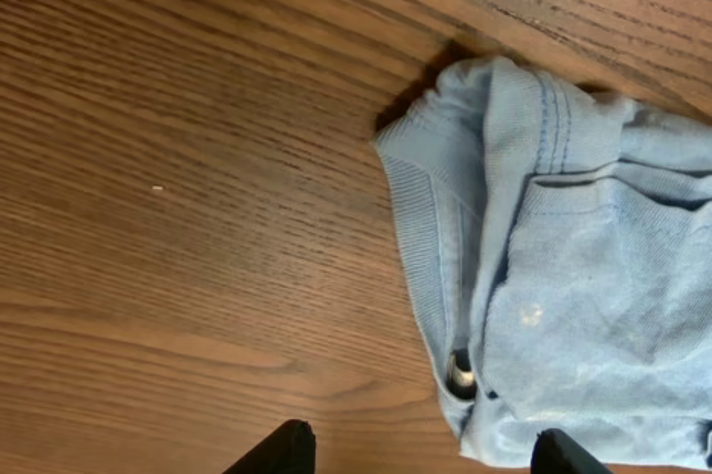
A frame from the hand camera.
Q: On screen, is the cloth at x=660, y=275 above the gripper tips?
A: yes
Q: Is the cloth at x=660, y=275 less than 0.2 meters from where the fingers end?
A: yes
